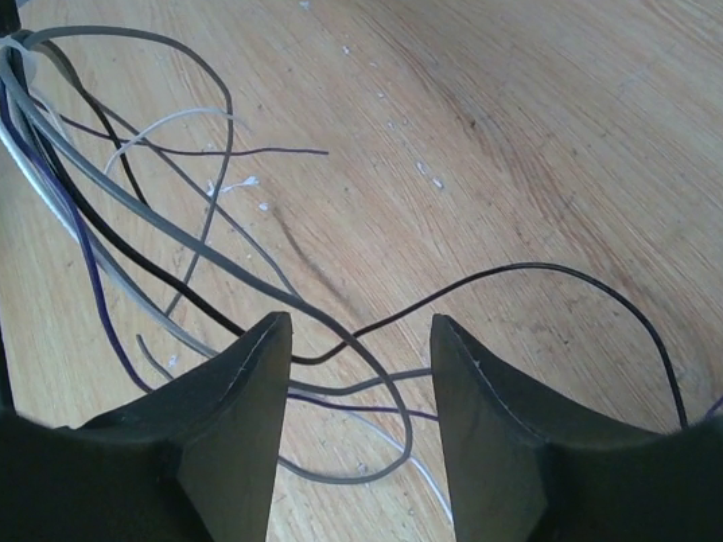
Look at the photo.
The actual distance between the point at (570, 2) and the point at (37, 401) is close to 415 millimetres.
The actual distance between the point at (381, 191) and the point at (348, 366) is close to 103 millimetres.
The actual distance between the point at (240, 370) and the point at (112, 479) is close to 49 millimetres.
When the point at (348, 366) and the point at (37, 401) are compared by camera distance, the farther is the point at (37, 401).
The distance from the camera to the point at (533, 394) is 86 millimetres.
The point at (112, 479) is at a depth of 52 millimetres.
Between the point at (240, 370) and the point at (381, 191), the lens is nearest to the point at (240, 370).
